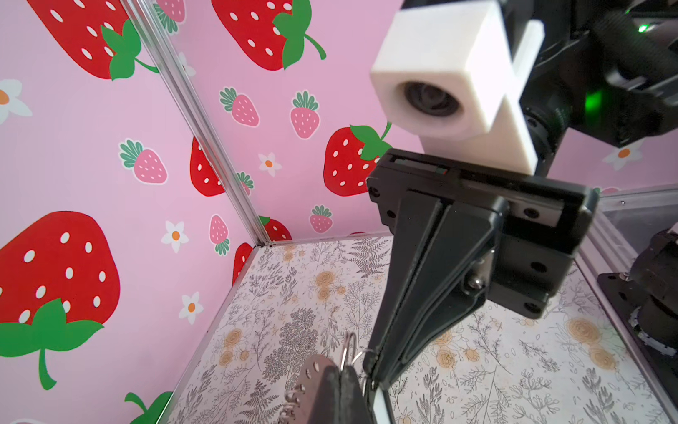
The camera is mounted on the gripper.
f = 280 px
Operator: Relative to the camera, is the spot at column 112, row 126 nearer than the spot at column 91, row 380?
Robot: No
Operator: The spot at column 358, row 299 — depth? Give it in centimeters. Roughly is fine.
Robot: 56
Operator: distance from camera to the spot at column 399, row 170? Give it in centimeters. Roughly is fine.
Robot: 15
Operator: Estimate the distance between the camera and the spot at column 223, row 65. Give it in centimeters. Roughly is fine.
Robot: 59
